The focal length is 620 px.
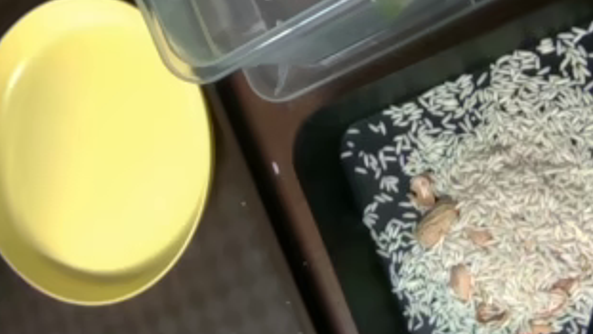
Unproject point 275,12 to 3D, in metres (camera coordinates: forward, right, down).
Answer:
(0.312, -0.011, -0.079)

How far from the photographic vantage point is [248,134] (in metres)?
0.343

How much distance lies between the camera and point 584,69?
0.901 ft

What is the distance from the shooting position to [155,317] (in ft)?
1.228

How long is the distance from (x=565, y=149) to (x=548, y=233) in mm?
39

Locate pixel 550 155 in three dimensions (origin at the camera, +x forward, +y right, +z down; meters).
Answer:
(0.283, 0.114, -0.006)

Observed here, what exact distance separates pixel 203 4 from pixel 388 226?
142mm

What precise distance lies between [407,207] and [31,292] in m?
0.260

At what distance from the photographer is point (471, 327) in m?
0.304

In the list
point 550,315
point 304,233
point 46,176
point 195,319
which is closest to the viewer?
point 550,315

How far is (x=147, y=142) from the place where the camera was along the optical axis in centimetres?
36.3

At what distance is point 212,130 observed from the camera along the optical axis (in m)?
0.341

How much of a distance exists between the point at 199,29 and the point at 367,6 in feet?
0.244

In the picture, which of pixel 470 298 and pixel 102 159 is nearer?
pixel 470 298

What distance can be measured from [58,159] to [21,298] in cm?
10.1

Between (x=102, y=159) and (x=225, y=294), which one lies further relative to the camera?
(x=102, y=159)

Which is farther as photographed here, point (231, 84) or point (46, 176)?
point (46, 176)

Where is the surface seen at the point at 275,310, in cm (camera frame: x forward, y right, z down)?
(34.3, -1.2, 7.7)

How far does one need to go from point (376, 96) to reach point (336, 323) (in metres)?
0.121

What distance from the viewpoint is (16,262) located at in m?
0.387

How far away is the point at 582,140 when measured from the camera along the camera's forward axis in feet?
0.910

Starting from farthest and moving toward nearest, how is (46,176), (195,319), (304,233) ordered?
(46,176), (195,319), (304,233)

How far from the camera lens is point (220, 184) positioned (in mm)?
350
